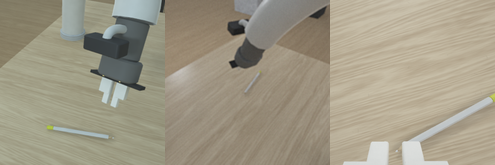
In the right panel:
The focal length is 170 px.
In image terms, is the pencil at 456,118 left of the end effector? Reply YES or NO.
NO
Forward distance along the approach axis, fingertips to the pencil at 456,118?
roughly 95 millimeters
